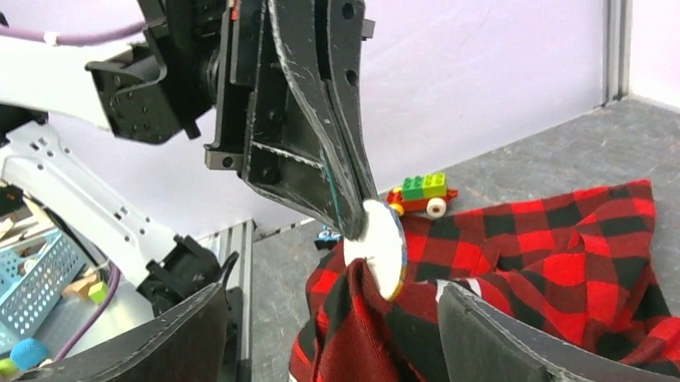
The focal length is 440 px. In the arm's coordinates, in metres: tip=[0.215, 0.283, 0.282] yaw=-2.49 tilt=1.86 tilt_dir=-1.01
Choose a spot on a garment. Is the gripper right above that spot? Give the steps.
Garment: pixel (352, 353)
Where the gripper would land: (363, 364)
Gap right in the picture ≈ -0.004 m
Gap up in the picture ≈ 0.005 m
Picture right, in the arm's axes = (cos(yaw), sin(yaw)) = (cos(-2.49), sin(-2.49)) = (-0.795, -0.606)
Picture up, in the arm's axes = (-sin(yaw), cos(yaw)) = (0.606, -0.795)
Move = gap right · picture right + gap up · picture up = -0.004 · (-0.795, -0.606) + 0.005 · (0.606, -0.795) = (0.006, -0.002) m
Target = tip + move = (0.215, 0.283) + (0.006, -0.002) = (0.221, 0.281) m
Length of the move = √(0.006² + (-0.002)²) = 0.006 m
Lined up (within 0.02 m)? 0.006 < 0.02, so yes
